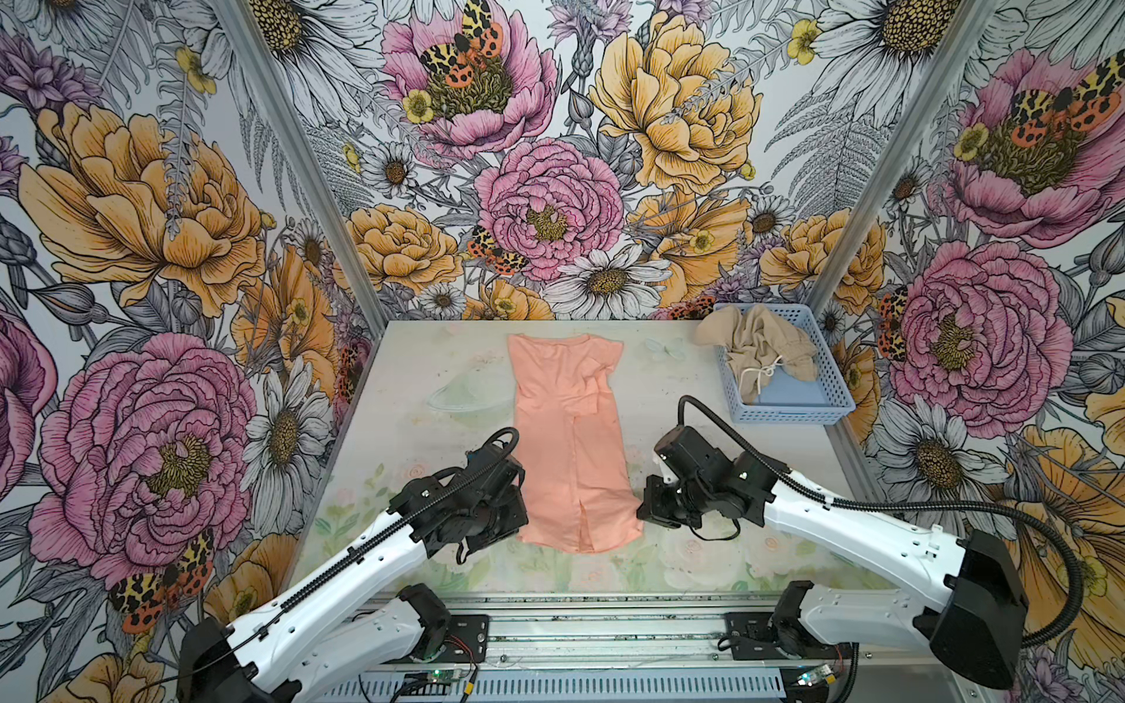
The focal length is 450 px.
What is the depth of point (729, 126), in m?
0.882
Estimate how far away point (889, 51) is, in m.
0.788
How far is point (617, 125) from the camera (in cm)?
87.9
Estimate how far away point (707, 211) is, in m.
1.024
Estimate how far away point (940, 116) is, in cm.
81.6
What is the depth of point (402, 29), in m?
0.762
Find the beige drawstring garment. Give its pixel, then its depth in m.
(753, 341), 1.088 m
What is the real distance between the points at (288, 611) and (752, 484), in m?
0.517
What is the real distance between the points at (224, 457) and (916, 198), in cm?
133.8
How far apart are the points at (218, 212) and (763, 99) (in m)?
0.973
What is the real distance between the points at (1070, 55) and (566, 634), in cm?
113.2
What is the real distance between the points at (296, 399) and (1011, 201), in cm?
130.2
